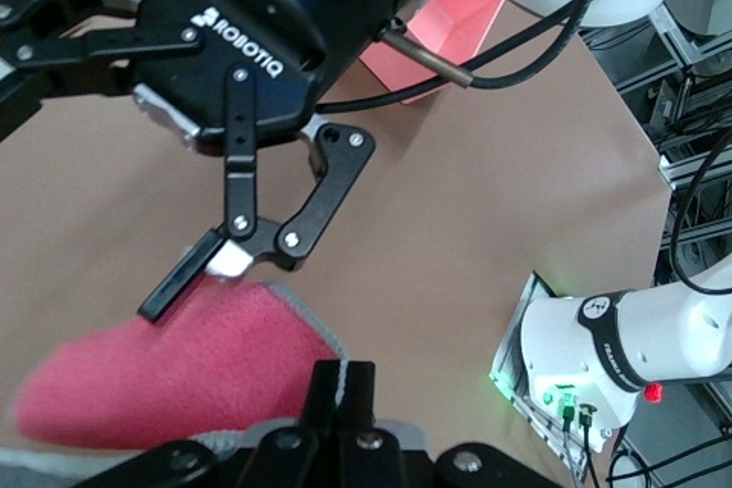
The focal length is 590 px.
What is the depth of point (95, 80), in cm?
21.9
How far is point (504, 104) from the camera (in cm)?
99.7
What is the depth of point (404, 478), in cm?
10.5
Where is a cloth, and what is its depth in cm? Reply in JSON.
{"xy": [177, 374], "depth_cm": 18.2}
